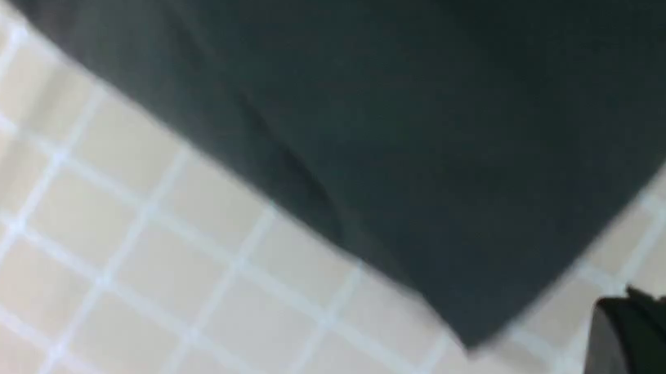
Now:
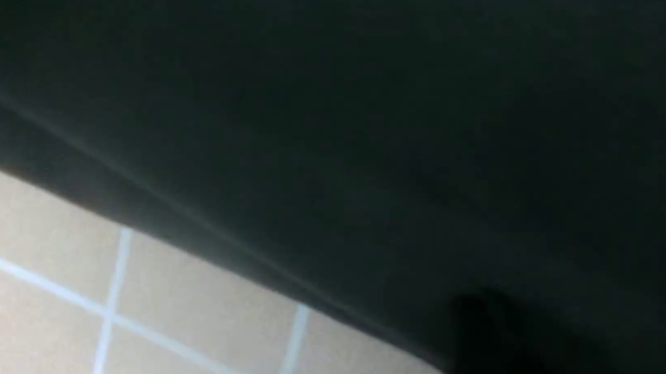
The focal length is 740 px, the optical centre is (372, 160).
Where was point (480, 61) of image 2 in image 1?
[362, 134]
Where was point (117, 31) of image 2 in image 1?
[198, 79]
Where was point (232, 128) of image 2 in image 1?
[246, 135]
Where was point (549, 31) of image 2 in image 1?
[390, 129]
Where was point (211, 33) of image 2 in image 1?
[246, 92]
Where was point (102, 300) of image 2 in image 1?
[140, 205]
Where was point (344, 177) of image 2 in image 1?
[295, 167]
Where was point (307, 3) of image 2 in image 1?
[295, 92]
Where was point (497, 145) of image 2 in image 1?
[361, 167]
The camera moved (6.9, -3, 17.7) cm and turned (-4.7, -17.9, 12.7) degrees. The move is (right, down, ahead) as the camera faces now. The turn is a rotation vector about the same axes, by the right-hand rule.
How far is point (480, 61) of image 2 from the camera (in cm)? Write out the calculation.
In image 1: (362, 134)
Lens distortion: small
With the camera's turn undone = (362, 134) rotated by (4.7, 17.9, -12.7) degrees = (586, 47)
Shift in x = 586 − 480 = 106 px
Pixels from centre = 586 − 372 = 214 px
Depth = (focal length × move right − pixels from centre × move ahead) / shift = (740 × 6.9 − 214 × 17.7) / 106 = (5106 − 3787.8) / 106 = 1318.2 / 106 = 12.4 cm
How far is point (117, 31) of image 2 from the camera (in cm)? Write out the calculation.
In image 1: (198, 79)
Lens distortion: small
With the camera's turn undone = (198, 79) rotated by (4.7, 17.9, -12.7) degrees = (410, 34)
Shift in x = 410 − 117 = 293 px
Pixels from centre = 410 − 372 = 38 px
Depth = (focal length × move right − pixels from centre × move ahead) / shift = (740 × 6.9 − 38 × 17.7) / 293 = (5106 − 672.6) / 293 = 4433.4 / 293 = 15.1 cm
